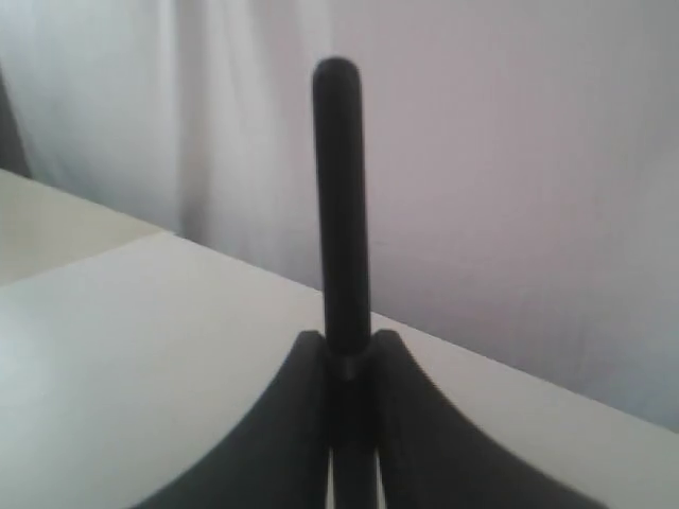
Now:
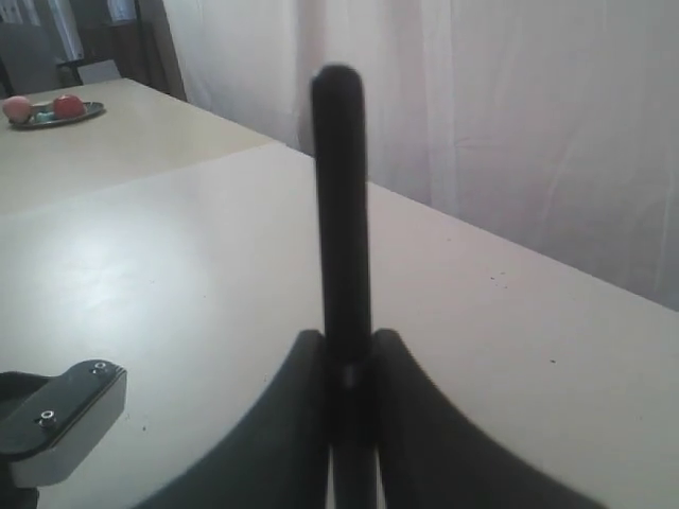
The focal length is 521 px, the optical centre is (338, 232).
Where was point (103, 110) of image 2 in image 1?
out of view
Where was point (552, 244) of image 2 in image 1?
[443, 325]
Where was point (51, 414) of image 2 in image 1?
out of view
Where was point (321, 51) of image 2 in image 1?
[209, 144]
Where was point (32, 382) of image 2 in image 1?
out of view
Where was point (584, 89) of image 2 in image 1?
[463, 200]
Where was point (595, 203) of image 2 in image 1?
[478, 291]
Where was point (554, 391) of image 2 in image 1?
hidden
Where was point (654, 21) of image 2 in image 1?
[516, 153]
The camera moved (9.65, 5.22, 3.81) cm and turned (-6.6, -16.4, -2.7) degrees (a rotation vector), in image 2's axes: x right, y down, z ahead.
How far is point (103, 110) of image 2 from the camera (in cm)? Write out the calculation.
Same point in image 1: out of view, so can't triangulate
Estimated depth ≈ 167.8 cm
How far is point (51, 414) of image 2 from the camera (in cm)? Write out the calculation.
Same point in image 1: out of view, so can't triangulate
Estimated depth ≈ 24.4 cm
